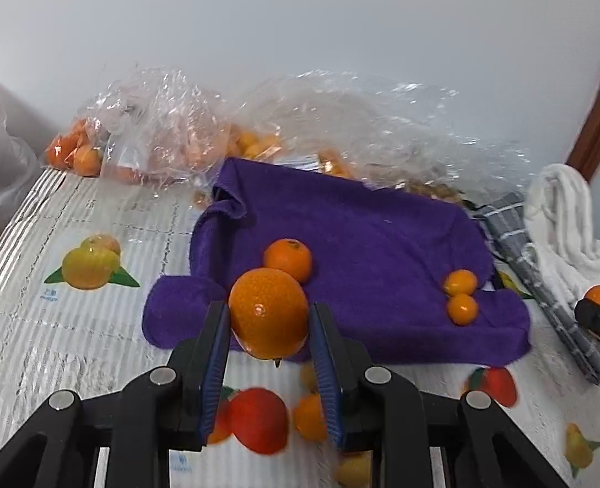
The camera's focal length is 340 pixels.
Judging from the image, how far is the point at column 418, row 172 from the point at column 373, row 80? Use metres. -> Around 0.137 metres.
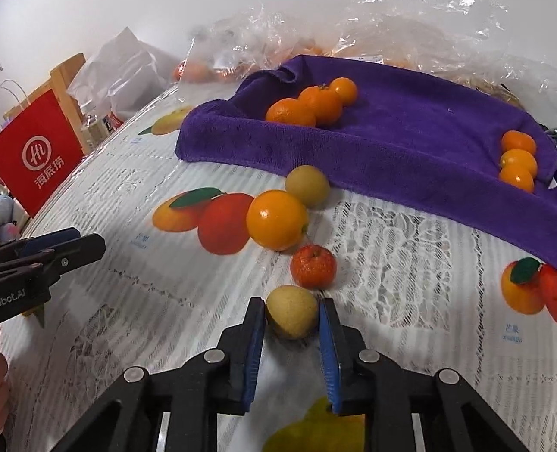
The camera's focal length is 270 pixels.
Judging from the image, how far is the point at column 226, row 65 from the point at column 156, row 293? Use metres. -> Around 0.336 metres.
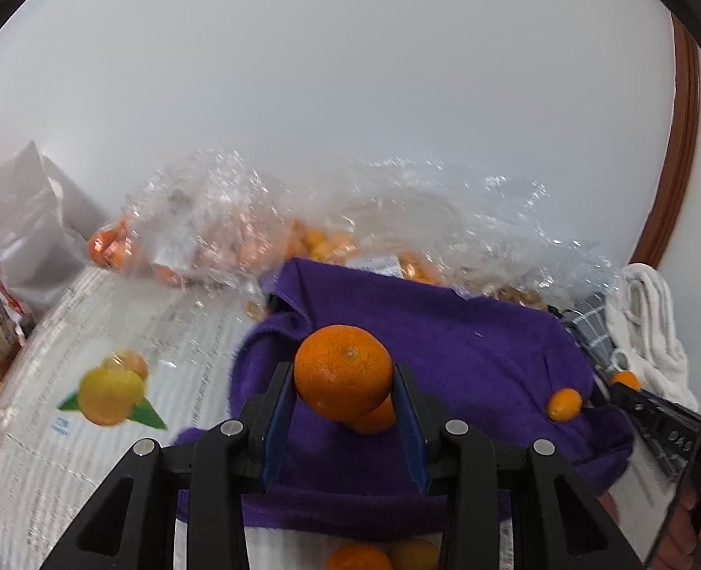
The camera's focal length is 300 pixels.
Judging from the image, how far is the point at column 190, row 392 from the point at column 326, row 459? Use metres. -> Around 0.100 metres.
